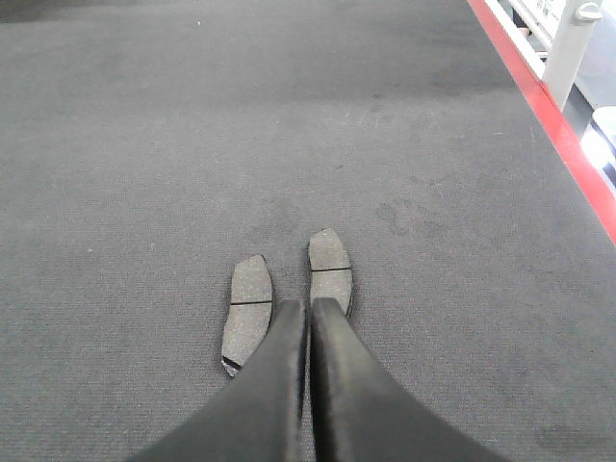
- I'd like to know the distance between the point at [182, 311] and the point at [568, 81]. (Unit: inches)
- Just about 21.7 in.
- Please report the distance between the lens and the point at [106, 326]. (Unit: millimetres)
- 370 mm or so.
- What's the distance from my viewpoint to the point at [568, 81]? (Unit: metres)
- It's about 0.613 m away.
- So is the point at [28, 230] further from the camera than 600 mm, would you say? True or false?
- False.
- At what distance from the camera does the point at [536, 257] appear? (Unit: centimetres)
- 40.4 cm, roughly.
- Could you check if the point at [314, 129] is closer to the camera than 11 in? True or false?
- False.
